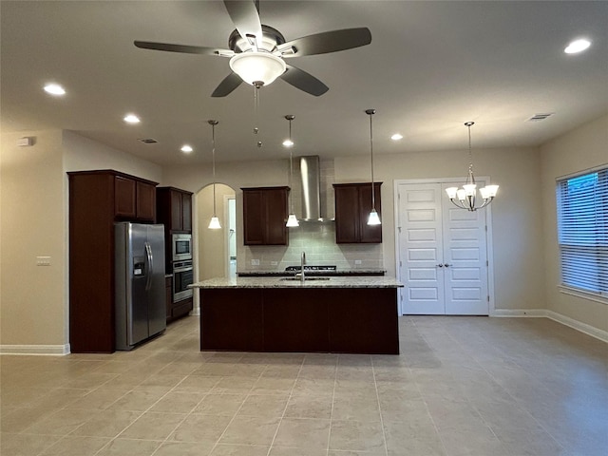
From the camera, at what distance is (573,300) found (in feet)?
17.7

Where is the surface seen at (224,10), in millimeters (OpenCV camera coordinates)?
(-503, -1376, 2318)

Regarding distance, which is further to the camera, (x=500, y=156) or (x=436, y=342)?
(x=500, y=156)

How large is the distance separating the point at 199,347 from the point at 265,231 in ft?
7.95

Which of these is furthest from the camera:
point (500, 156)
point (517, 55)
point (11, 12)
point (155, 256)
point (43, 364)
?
point (500, 156)

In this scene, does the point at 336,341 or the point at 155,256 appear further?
the point at 155,256

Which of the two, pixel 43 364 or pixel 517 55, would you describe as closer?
pixel 517 55

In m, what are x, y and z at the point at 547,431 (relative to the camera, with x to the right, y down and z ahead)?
(1.72, 1.44, 2.59)

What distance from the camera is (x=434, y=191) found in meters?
6.46

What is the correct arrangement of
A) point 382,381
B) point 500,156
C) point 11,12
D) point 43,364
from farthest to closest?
1. point 500,156
2. point 43,364
3. point 382,381
4. point 11,12

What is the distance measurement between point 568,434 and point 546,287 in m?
4.21

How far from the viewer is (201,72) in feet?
10.5

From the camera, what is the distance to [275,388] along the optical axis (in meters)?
3.44

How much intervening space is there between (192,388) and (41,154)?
361 cm

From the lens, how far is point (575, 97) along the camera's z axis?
394cm

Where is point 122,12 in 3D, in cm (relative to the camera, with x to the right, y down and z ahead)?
(-116, -137, 233)

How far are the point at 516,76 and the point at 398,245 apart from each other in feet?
11.7

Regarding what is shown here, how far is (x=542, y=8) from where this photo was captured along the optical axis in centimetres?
236

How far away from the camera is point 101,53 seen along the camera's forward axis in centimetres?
283

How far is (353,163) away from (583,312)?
4105 millimetres

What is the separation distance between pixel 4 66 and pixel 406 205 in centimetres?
561

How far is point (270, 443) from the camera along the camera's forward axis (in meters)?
2.51

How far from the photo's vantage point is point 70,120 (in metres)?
4.35
